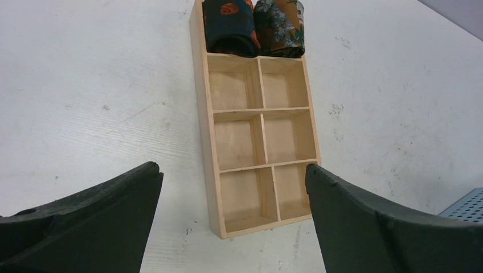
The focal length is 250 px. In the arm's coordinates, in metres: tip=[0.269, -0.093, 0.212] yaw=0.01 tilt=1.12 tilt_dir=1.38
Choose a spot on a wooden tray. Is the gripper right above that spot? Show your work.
Wooden tray: pixel (260, 143)
Spot straight below the gripper: (180, 177)
Gap right in the image ≈ 0.105 m
Gap up in the image ≈ 0.050 m
Image right, in the arm's axes = (cos(yaw), sin(yaw)) = (cos(0.01), sin(0.01)) = (1.000, 0.010)
Image up, in the arm's axes = (-sin(yaw), cos(yaw)) = (-0.010, 1.000)
Move = gap right × image right + gap up × image up = 0.105 × (1.000, 0.010) + 0.050 × (-0.010, 1.000) = (0.104, 0.051) m
Goal = tip + move = (0.269, -0.093) + (0.104, 0.051) = (0.373, -0.042) m
Length of the move = √(0.104² + 0.051²) = 0.116 m
Lined up (within 0.02 m)? 0.116 ≥ 0.02, so no
